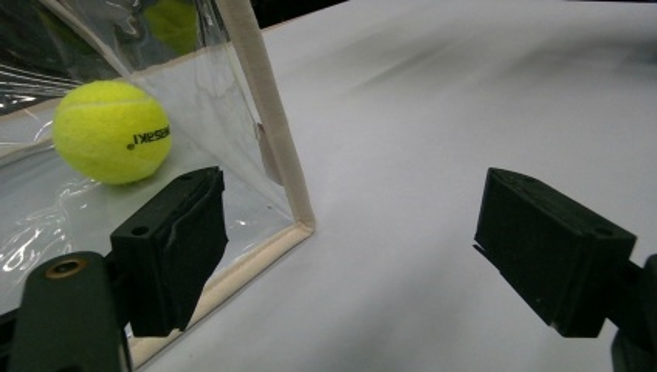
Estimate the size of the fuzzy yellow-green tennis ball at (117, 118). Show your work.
Physical size ≈ 6.2 cm
Edges: (90, 175), (133, 88)
Size in pixels = √((133 - 90)² + (175 - 88)²) = 97 px
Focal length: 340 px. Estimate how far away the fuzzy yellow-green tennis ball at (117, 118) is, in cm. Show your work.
Depth = focal length · physical size / size in pixels = 340 · 6.2 / 97 = 21.7 cm
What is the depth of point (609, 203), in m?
0.181
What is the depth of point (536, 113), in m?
0.257
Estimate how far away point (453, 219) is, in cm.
18.3
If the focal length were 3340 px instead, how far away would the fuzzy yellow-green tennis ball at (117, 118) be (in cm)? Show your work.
Depth = focal length · physical size / size in pixels = 3340 · 6.2 / 97 = 213.5 cm
